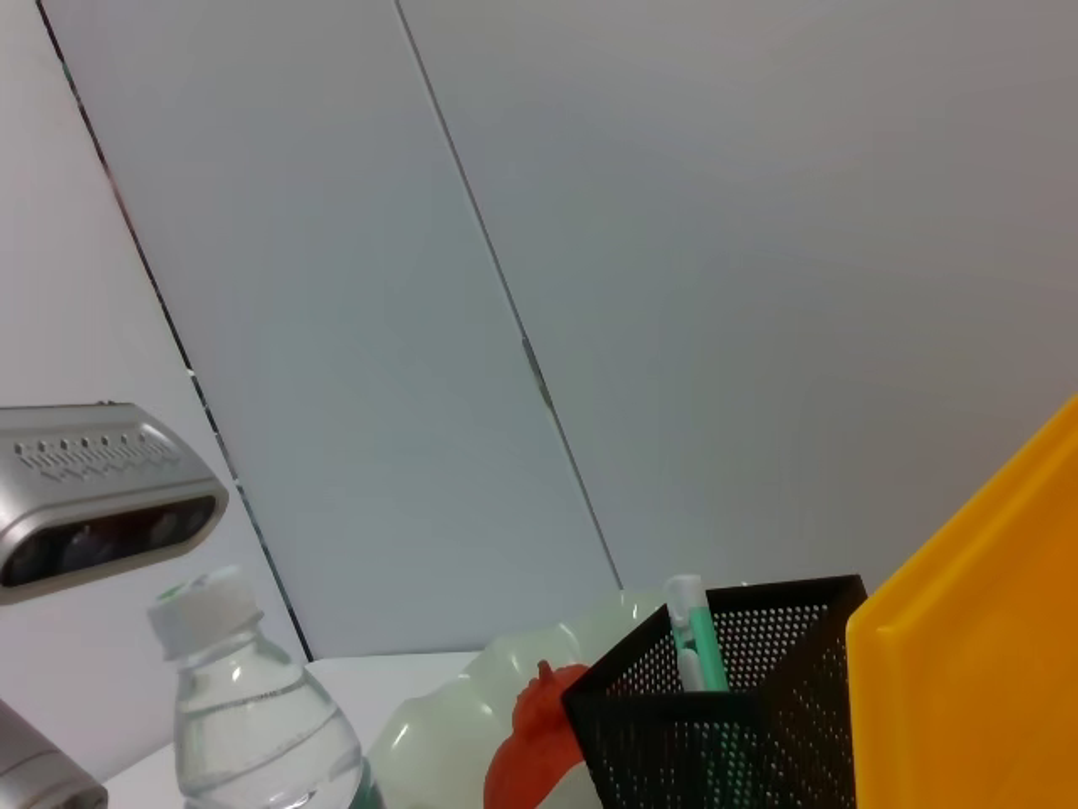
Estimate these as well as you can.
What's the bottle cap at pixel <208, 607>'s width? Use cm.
2.1 centimetres
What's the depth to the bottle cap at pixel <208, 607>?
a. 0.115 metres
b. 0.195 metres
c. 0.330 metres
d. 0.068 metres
c
